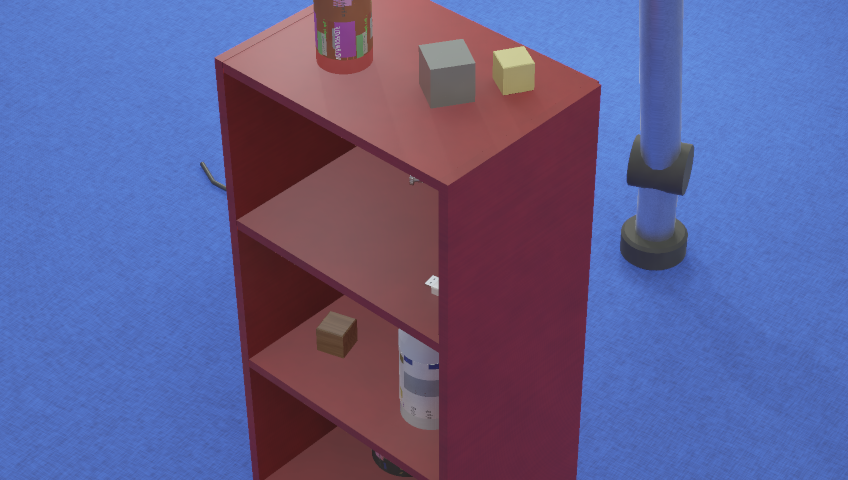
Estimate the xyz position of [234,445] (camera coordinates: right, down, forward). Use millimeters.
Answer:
(-212, 229, 2072)

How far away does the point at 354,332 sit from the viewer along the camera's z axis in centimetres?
190.4

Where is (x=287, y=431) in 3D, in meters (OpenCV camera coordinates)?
(-0.148, 0.207, 2.009)

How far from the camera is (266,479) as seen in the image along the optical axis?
6.613 feet

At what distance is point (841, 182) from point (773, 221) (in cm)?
13.1

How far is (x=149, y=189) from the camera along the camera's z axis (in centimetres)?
244.5

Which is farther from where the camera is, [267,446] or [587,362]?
[587,362]

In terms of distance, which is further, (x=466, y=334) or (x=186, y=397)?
(x=186, y=397)

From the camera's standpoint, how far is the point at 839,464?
2.04 metres

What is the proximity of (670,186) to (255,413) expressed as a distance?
23.68 inches

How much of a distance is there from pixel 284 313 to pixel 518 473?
0.958 ft

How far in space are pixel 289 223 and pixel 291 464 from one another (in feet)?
1.19

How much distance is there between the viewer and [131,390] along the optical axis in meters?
2.14

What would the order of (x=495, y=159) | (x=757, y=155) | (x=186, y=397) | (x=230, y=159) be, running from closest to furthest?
1. (x=495, y=159)
2. (x=230, y=159)
3. (x=186, y=397)
4. (x=757, y=155)

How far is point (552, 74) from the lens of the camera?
1654mm

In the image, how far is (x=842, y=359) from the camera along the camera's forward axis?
2176 mm

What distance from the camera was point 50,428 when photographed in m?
2.10
